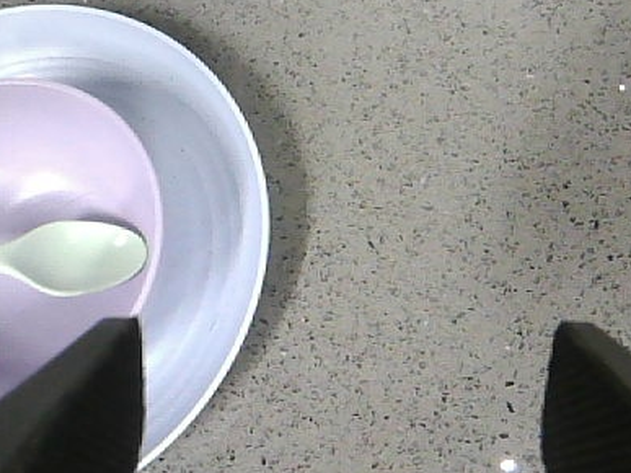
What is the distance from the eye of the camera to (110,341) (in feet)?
0.35

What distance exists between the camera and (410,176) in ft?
1.19

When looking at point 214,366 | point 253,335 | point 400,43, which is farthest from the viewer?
point 400,43

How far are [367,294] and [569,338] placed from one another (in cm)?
24.0

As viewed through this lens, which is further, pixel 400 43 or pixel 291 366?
pixel 400 43

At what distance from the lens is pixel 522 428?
0.33 m

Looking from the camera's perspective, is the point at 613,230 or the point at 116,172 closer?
the point at 613,230

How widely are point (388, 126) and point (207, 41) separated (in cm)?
10.3

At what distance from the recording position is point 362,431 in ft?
1.10

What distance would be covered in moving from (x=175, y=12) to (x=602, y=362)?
1.142 feet

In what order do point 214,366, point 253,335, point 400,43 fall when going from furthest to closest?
point 400,43, point 253,335, point 214,366

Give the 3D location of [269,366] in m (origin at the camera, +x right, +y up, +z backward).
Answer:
(-0.019, -0.055, -0.350)

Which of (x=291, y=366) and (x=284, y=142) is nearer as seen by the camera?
(x=291, y=366)

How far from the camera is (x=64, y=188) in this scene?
1.231ft

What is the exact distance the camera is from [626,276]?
33.7 cm

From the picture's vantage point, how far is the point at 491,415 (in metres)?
0.33

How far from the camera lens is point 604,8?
373 millimetres

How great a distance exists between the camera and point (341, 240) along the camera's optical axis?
0.36 metres

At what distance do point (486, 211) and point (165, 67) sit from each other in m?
0.16

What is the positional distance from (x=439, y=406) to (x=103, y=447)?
25.3 cm

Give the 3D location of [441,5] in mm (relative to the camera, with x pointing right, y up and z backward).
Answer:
(62, 113, -385)

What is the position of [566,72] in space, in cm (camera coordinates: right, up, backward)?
(11.7, 7.6, -36.7)

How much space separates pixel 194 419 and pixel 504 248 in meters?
0.15
